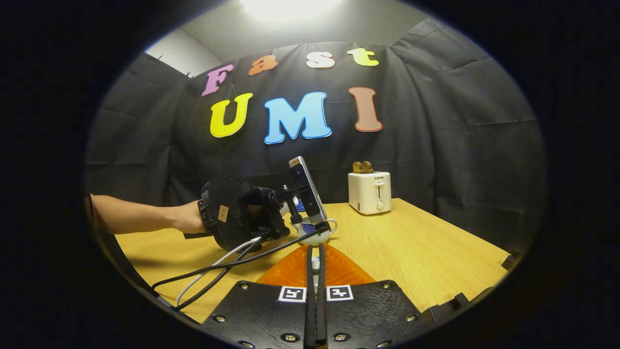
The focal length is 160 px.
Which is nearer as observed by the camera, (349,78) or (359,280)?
(359,280)

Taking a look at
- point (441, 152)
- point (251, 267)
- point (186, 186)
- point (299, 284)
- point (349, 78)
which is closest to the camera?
point (299, 284)

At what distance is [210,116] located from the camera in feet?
2.514

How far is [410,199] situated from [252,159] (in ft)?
2.888

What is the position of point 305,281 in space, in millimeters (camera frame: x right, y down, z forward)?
(-3, 73, 77)

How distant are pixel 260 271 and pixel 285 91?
0.934m

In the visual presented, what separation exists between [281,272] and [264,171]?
74.8 cm

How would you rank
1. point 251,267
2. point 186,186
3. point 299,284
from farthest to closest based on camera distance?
point 186,186, point 251,267, point 299,284

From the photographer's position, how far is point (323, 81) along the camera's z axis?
735mm

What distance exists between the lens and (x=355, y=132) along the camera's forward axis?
2.413 feet

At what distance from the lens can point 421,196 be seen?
2.116 feet

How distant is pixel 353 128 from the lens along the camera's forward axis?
0.734 m

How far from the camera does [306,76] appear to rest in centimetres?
74.5

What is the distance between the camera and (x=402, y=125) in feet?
2.232

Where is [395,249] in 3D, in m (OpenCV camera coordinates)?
(0.179, 0.169, 0.256)

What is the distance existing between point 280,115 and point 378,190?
64.1 cm

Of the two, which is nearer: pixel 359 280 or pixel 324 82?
pixel 359 280

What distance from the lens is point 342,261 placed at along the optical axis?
101mm

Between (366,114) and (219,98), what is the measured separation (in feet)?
3.151

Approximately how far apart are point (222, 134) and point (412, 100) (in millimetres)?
1150

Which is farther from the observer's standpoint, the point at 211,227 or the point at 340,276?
the point at 211,227

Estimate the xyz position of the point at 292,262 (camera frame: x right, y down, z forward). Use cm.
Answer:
(-1.4, 7.3, 10.1)

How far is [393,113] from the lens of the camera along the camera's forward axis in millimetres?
696
